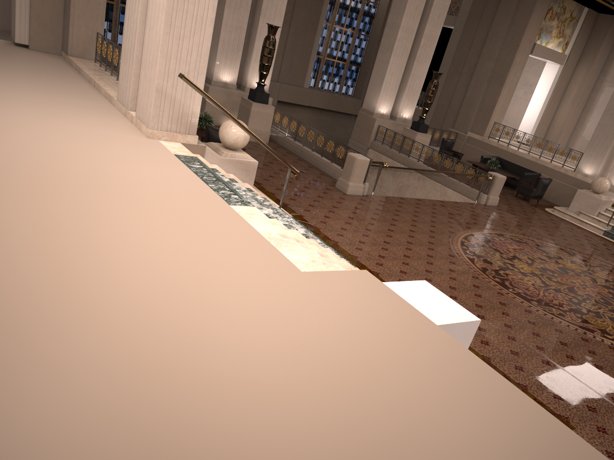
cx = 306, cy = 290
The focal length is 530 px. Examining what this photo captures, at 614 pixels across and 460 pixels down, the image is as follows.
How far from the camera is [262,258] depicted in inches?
187

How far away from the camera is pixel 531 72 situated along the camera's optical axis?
78.5ft

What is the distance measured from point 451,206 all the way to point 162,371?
11.2m

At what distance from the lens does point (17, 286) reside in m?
3.36

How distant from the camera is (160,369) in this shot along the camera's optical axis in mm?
2994

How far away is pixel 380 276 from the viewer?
773 cm

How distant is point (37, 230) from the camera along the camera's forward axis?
4.12 meters

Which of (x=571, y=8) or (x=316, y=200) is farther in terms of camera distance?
(x=571, y=8)

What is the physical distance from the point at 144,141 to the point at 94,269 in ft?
13.2

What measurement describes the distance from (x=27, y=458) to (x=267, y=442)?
109 centimetres

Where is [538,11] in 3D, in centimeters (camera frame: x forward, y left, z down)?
(1797, -786, -952)

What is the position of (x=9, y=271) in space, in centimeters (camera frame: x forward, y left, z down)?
(350, 197, -13)

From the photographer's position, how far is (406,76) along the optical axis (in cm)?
1756

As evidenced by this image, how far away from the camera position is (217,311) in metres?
3.72

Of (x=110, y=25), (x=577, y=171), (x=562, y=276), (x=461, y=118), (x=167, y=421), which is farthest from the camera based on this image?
(x=461, y=118)

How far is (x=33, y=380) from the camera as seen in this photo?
267cm

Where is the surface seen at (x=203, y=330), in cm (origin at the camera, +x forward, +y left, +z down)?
(346, 68, 26)

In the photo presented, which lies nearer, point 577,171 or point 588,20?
point 577,171

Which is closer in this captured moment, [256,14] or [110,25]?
[256,14]

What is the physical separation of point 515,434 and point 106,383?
97.0 inches

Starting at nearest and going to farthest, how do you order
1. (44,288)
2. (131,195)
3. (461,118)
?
1. (44,288)
2. (131,195)
3. (461,118)

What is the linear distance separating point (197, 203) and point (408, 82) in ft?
46.2

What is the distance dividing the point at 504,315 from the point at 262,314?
494cm
